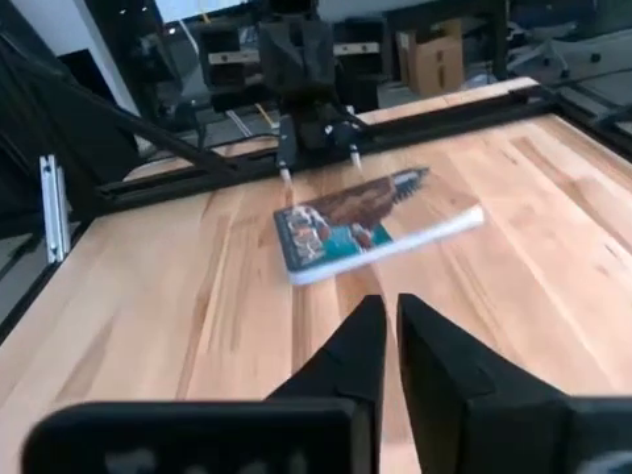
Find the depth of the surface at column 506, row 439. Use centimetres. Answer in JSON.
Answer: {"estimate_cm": 4.5}
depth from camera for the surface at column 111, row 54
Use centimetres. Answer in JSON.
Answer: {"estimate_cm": 330.4}
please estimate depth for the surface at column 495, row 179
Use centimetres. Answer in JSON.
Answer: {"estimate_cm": 49.5}
